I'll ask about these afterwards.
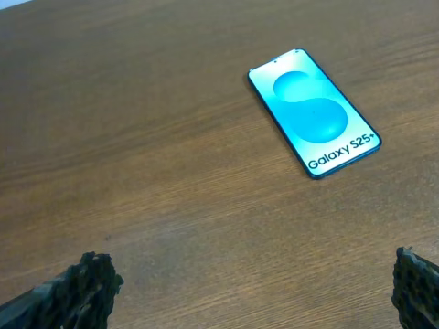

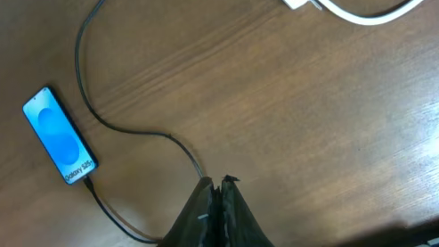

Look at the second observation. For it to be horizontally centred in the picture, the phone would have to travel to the right.
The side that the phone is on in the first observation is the right.
